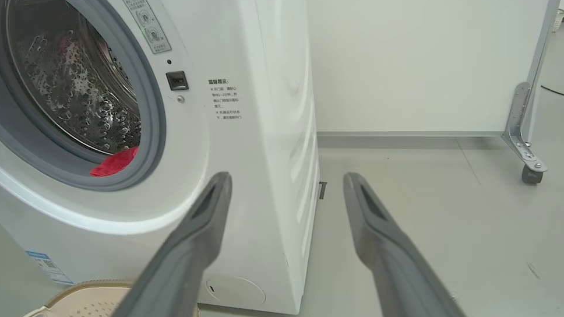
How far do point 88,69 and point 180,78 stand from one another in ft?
0.866

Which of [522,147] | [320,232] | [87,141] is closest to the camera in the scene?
[87,141]

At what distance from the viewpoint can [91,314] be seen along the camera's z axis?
18.10 inches

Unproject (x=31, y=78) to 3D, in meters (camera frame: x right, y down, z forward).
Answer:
(-0.406, -0.130, 0.440)

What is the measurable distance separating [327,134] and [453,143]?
1.450ft

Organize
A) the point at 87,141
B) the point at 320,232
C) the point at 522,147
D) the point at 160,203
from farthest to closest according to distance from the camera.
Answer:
1. the point at 522,147
2. the point at 320,232
3. the point at 87,141
4. the point at 160,203

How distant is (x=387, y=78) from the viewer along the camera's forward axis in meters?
0.884

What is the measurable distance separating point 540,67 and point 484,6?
0.237 meters

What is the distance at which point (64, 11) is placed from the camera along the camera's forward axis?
1.362ft

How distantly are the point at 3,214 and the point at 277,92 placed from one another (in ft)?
1.884

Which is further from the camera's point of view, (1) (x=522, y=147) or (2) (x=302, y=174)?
(1) (x=522, y=147)

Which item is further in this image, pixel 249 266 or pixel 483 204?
pixel 483 204

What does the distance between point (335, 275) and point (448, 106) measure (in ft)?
2.094

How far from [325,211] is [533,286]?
1.509ft

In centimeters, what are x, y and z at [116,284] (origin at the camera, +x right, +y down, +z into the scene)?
(-29.3, 22.1, 47.1)

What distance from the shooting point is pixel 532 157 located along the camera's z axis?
0.792m

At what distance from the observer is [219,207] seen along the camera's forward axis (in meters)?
0.092

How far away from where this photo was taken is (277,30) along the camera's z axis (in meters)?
0.376

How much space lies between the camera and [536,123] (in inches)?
41.66

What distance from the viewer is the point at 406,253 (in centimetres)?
7.4

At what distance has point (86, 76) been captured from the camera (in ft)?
1.535

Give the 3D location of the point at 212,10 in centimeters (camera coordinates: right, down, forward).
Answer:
(-6.4, -13.3, 26.1)

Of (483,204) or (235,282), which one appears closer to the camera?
(235,282)
